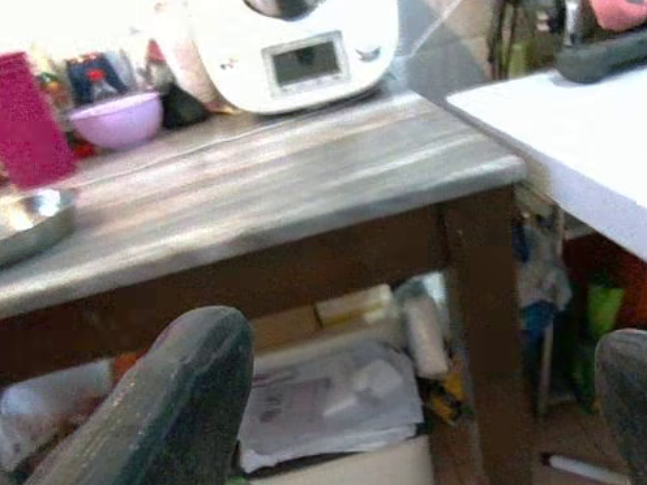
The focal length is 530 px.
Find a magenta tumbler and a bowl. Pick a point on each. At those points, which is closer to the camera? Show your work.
Magenta tumbler: pixel (28, 155), depth ≈ 69.8 cm
Bowl: pixel (127, 120), depth ≈ 78.6 cm
Comparison: 69.8 < 78.6
Answer: magenta tumbler
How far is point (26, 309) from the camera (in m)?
0.398
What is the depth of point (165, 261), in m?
0.398
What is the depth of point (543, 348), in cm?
100.1
